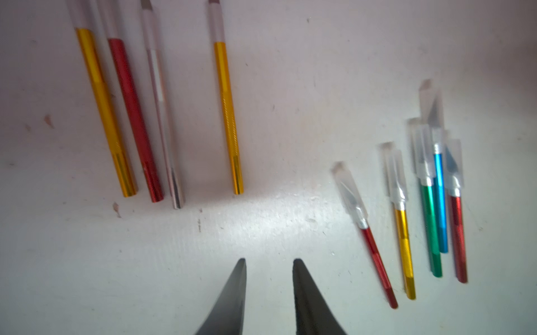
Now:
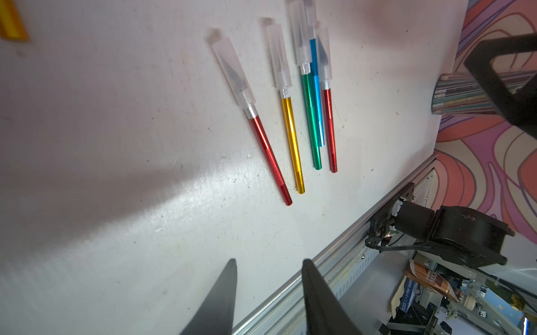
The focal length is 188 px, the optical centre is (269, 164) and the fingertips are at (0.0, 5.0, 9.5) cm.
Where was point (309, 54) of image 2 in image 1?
[433, 168]
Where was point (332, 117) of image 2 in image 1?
[462, 223]
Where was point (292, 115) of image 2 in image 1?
[407, 225]
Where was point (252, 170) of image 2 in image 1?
[357, 268]
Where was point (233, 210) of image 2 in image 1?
[334, 299]
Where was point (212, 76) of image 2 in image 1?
[332, 195]
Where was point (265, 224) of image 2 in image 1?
[364, 320]
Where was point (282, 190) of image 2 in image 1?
[387, 293]
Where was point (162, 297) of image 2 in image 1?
out of view
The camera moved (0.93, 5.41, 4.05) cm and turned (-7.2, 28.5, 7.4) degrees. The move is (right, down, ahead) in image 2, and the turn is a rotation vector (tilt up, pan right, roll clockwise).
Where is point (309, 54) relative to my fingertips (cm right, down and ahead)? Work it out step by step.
In image 1: (433, 168)
Lens distortion: small, but non-square pixels can throw off triangulation
Estimated depth ~ 15.4 cm
Right of the camera ~ 3.3 cm
Down from the camera ~ -8.5 cm
Offset = (right, down, depth) - fingertips = (3.3, -8.5, 15.4) - (0.0, 5.0, 9.5) = (3.3, -13.5, 5.9) cm
Between the fingers? no
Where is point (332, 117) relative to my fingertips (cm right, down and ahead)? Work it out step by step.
In image 1: (462, 223)
Lens distortion: small, but non-square pixels can throw off triangulation
Estimated depth ~ 19.6 cm
Right of the camera ~ 6.6 cm
Down from the camera ~ -4.6 cm
Offset = (right, down, depth) - fingertips = (6.6, -4.6, 19.6) - (0.0, 5.0, 9.5) = (6.6, -9.6, 10.1) cm
Between the fingers? no
